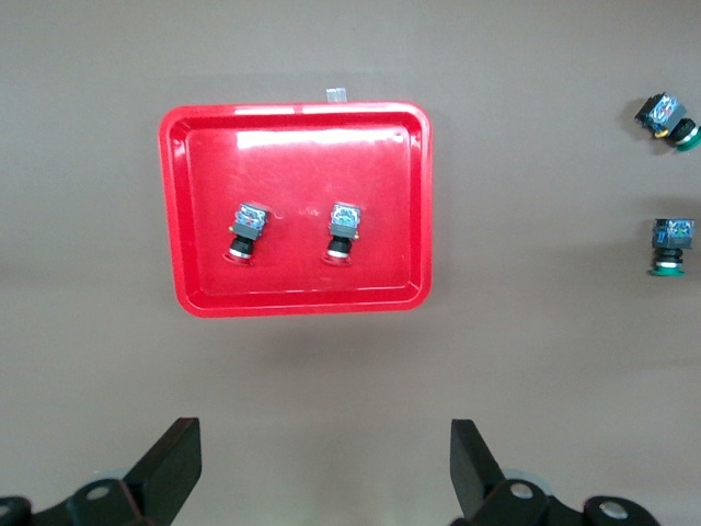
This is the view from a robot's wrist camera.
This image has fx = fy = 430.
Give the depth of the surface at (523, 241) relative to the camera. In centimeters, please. ~58.1 cm.
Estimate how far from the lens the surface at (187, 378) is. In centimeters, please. ~59.5 cm.
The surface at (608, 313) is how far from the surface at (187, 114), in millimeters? ~625 mm.
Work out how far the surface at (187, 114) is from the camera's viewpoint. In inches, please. ~19.6 in.
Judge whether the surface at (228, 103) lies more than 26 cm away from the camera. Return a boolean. True
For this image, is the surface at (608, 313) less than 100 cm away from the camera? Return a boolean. True
